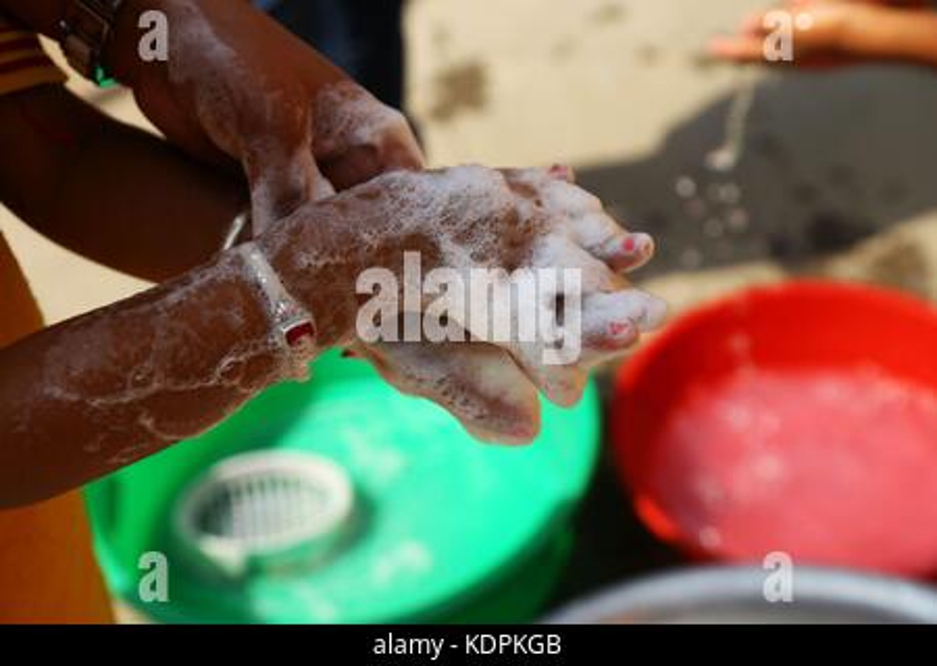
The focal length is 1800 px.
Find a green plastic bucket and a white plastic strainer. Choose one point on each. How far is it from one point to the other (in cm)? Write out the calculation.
Green plastic bucket: at (388, 533), depth ≈ 129.1 cm
White plastic strainer: at (263, 513), depth ≈ 126.8 cm
Difference across the image ≈ 8.9 cm
Depth difference = 129.1 − 126.8 = 2.3 cm
Straight-line distance = √(difference across the image² + depth difference²) = √(8.9² + 2.3²) = 9.2 cm
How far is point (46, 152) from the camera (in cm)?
88.2
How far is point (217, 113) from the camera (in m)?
0.857
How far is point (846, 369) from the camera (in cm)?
138.6
